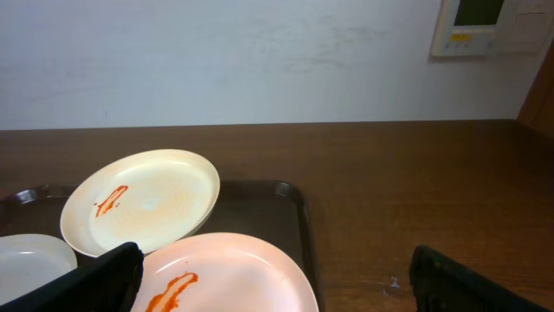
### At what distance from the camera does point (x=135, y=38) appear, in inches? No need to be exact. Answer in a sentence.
The distance from the camera to point (x=135, y=38) is 21 in.

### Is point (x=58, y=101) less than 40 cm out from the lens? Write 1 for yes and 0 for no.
0

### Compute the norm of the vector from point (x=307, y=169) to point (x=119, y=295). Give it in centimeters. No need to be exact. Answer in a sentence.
Measured point to point, point (x=307, y=169) and point (x=119, y=295) are 39 cm apart.

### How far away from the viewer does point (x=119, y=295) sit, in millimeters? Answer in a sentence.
The distance from the camera to point (x=119, y=295) is 83 mm.

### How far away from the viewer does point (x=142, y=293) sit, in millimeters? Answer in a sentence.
In this image, the depth of point (x=142, y=293) is roughly 258 mm.

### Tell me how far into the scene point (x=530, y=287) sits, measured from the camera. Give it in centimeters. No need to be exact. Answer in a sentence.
In camera coordinates, point (x=530, y=287) has a depth of 27 cm.

